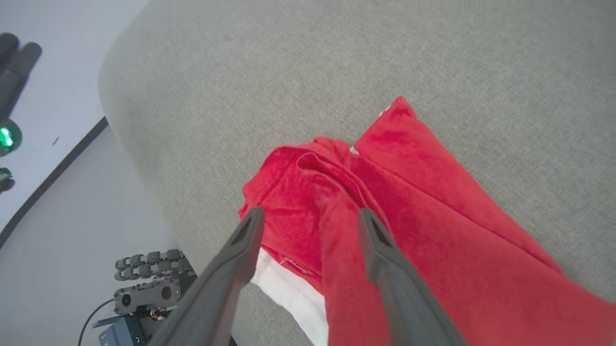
depth from camera for the spot at <249, 302>
Tell me briefly.
Relative to the camera, the spot at <249, 302> sits at a depth of 0.214 m.
Estimate the camera's range to the spot at <489, 232>. Tell me briefly.
The distance between the lens and the spot at <489, 232> is 0.141 m.
Work out how far the garment at <424, 202> is from the camera's viewpoint. Tell me briefly.
Looking through the camera, the garment at <424, 202> is about 0.151 m away.
